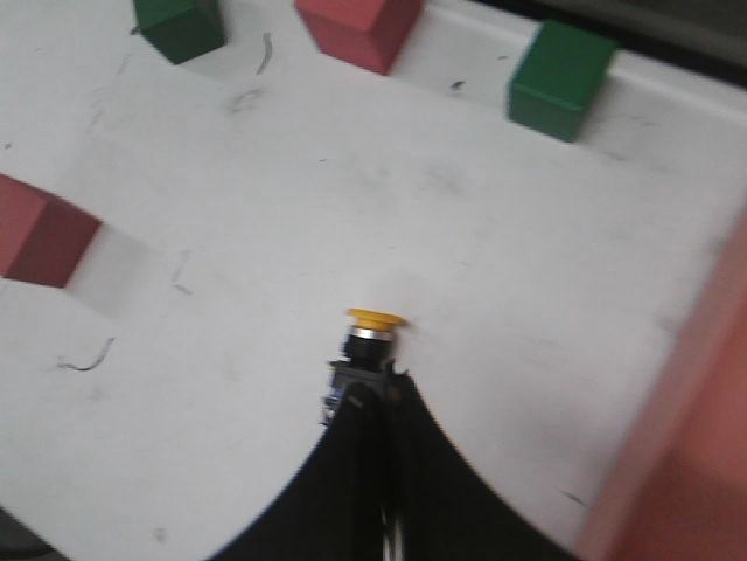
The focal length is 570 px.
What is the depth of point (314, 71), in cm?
43.6
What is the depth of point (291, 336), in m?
0.406
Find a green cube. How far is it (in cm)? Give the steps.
Location: (558, 76)
Endpoints: (522, 61), (594, 95)
Size in the image = √((594 - 522)² + (95 - 61)²) = 80 px
True size ≈ 4.7 cm
Distance from the camera = focal length · true size / size in the image = 570 · 4.7 / 80 = 33.5 cm
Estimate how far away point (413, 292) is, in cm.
39.2
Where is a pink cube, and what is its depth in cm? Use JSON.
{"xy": [48, 233], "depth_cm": 41.3}
